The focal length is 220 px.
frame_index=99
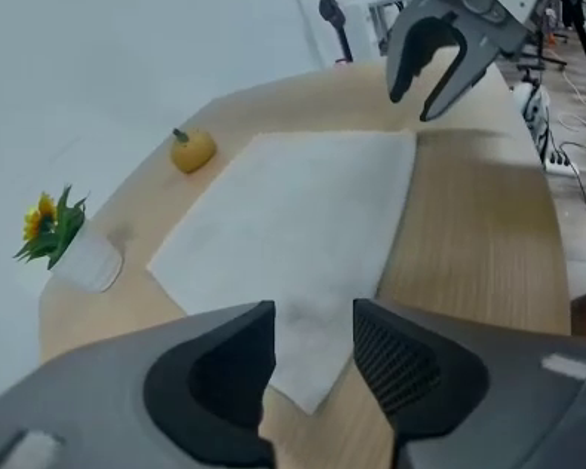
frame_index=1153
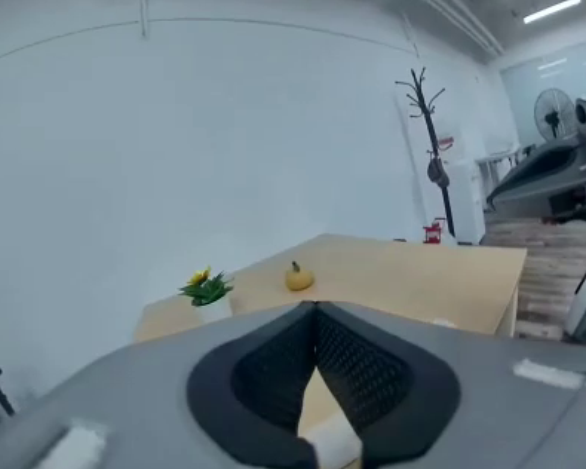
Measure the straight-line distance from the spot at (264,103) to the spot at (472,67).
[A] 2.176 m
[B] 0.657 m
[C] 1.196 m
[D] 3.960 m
D
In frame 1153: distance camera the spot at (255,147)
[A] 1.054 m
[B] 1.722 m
A
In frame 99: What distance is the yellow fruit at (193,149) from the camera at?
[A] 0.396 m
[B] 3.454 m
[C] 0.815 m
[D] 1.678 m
A
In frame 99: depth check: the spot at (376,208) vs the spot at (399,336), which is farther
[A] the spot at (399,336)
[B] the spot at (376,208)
B
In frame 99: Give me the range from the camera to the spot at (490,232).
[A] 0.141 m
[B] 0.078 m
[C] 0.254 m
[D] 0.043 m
A
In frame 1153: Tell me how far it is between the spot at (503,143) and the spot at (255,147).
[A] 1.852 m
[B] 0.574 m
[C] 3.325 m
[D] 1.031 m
C
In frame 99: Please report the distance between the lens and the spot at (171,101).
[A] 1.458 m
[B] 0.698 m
B
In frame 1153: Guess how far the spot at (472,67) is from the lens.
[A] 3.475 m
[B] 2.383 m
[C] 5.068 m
B
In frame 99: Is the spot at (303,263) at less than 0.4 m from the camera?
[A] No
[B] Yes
B
